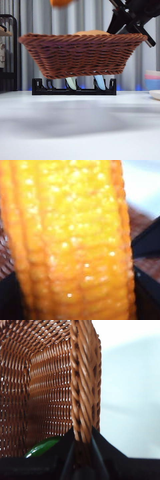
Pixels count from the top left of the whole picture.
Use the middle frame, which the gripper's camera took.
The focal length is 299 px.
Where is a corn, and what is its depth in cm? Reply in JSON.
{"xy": [66, 227], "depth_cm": 9.5}
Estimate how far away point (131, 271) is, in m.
0.109
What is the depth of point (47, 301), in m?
0.101
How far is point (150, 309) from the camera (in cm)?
10.2
